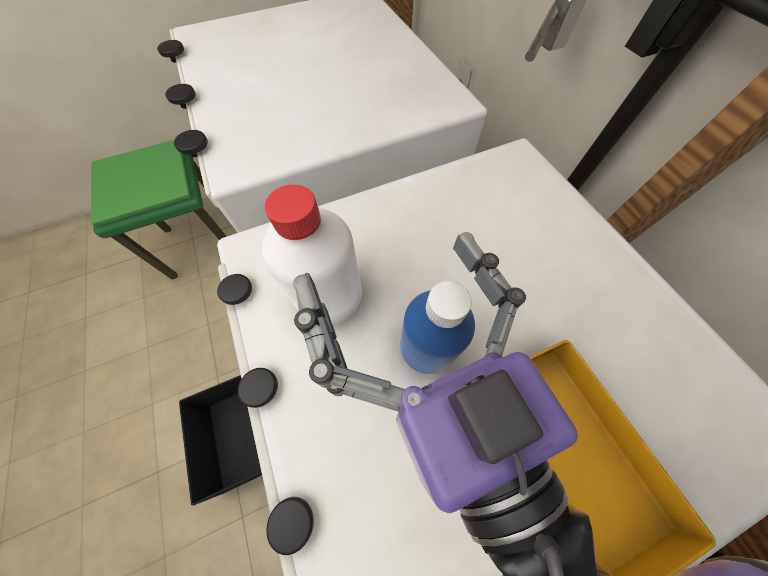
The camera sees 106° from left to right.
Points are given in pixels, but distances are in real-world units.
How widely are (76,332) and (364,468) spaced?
1965 mm

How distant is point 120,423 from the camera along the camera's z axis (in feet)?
4.374

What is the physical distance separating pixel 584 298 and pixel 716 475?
0.865 ft

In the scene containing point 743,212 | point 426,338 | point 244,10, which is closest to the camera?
point 426,338

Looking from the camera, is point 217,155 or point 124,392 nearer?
point 217,155

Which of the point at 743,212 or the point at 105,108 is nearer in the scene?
the point at 743,212

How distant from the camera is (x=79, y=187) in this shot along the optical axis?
173.1cm

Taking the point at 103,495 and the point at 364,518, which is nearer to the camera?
the point at 364,518

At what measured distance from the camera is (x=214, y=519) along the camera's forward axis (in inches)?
46.24

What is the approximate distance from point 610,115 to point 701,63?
9.42 inches

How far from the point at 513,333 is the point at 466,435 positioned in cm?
33.7

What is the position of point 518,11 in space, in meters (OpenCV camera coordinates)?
(0.524, -1.078, 1.131)

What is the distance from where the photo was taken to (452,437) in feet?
0.517

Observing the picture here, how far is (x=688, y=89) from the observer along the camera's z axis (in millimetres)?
771

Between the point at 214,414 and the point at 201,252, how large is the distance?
945 mm

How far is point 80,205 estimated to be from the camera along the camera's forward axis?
181.7cm

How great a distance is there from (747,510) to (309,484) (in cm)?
53.8

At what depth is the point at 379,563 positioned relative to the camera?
0.335 meters

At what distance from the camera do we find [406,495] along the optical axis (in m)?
0.363

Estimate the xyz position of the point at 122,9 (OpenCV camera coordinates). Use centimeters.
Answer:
(-111.4, -118.7, 123.7)

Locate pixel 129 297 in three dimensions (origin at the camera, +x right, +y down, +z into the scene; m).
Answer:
(-1.415, 0.053, 1.613)

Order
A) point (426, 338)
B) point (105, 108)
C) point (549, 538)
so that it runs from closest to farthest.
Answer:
point (549, 538) < point (426, 338) < point (105, 108)

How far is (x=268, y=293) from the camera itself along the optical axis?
0.487 meters
